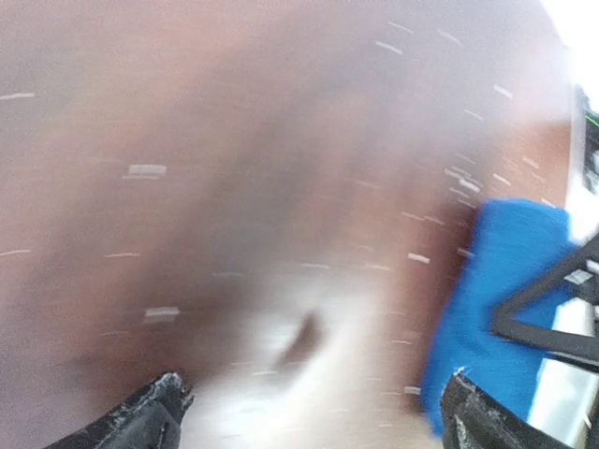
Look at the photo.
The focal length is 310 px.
Along the camera's viewing axis, the spot at pixel <61, 147> is 7.9 cm out.
A string stretched from the spot at pixel <58, 78> to the spot at pixel <308, 79> would measure 9.7 cm.
The nearer to the camera, of the spot at pixel <369, 66> and the spot at pixel <58, 78>, is the spot at pixel <58, 78>.
The camera is separated from the spot at pixel <308, 79> by 12.0 cm.
The distance from the camera to the spot at pixel <404, 187> is 14.4 cm.
